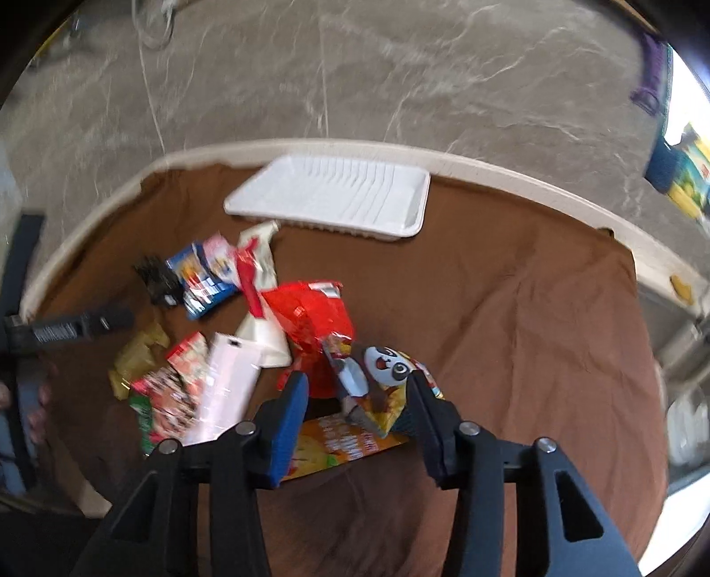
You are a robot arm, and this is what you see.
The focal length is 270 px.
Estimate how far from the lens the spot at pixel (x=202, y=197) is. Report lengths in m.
approximately 0.392 m

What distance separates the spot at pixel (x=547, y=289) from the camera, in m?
approximately 0.262 m

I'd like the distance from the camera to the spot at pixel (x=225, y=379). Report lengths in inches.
approximately 7.3 in

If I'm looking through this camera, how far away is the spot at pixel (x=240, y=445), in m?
approximately 0.066 m

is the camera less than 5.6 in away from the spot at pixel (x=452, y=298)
no

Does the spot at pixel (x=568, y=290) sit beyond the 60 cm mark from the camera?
no

